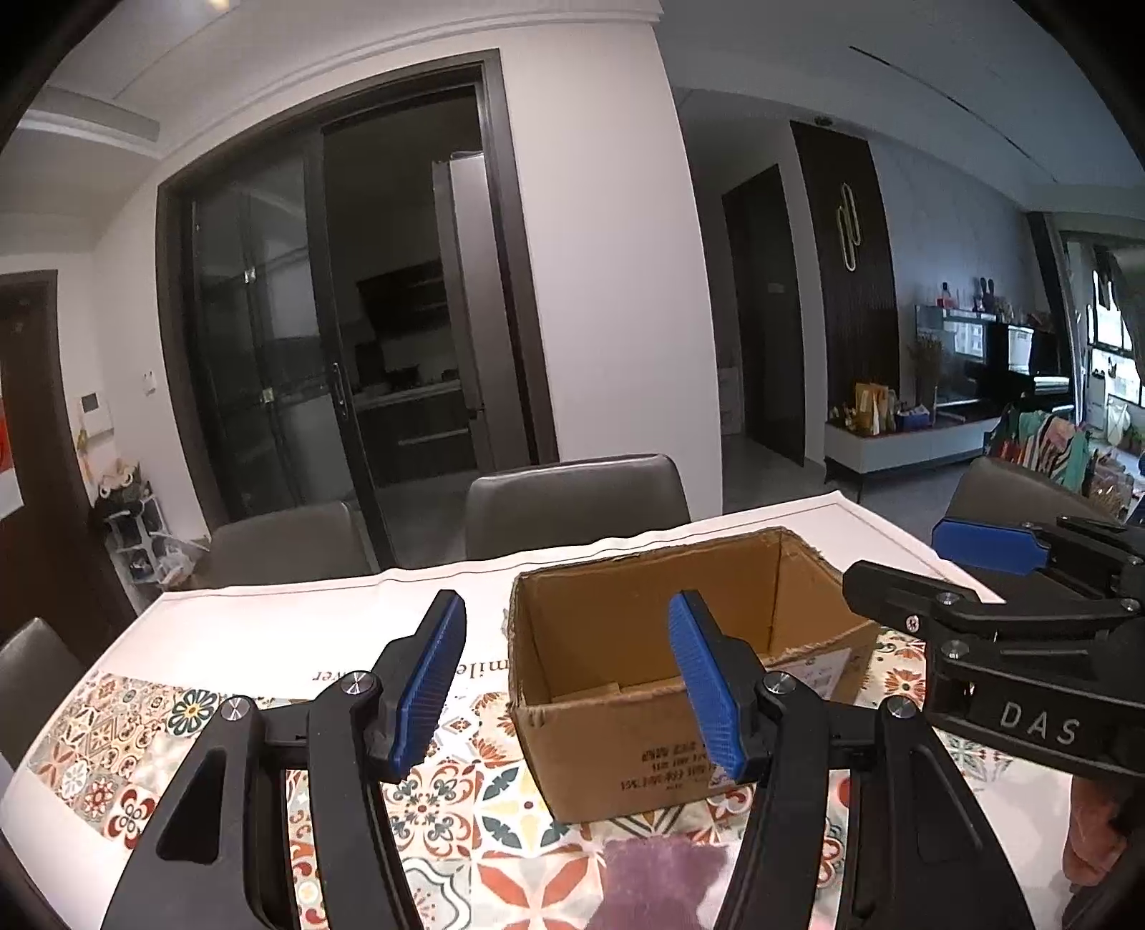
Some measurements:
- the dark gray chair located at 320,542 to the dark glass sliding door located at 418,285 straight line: 302.4 centimetres
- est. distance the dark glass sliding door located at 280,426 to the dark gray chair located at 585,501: 141.8 centimetres
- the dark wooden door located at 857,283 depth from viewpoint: 204.5 centimetres
